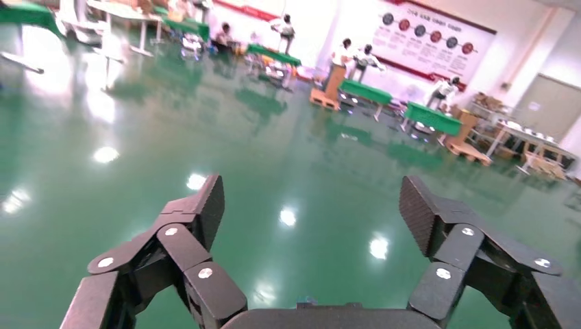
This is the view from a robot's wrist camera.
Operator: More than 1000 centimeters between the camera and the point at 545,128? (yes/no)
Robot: No.
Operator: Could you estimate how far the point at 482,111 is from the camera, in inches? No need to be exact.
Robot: 213
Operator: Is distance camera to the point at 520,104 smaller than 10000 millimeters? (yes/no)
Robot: Yes.
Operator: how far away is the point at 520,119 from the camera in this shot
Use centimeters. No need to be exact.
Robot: 546
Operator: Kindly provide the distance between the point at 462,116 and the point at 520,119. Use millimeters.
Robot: 1508
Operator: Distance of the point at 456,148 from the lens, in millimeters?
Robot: 4819
